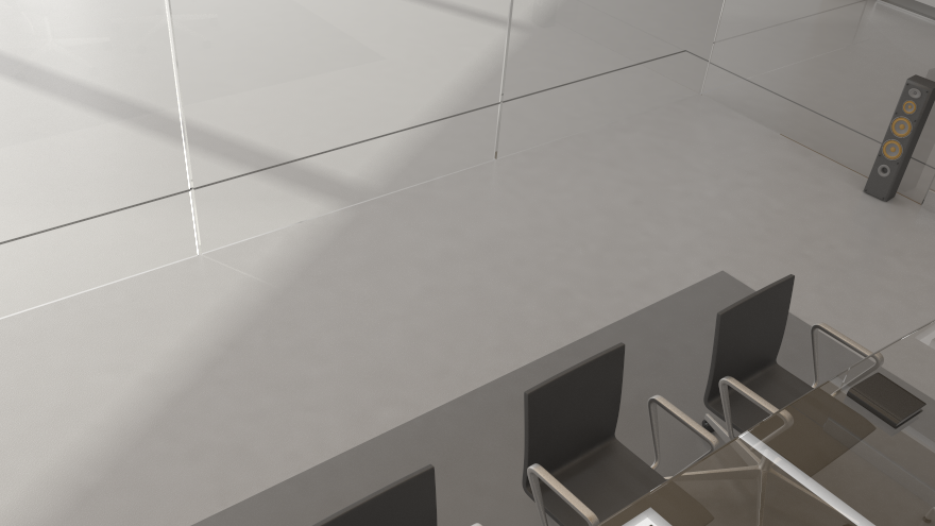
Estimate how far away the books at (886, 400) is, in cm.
299.6
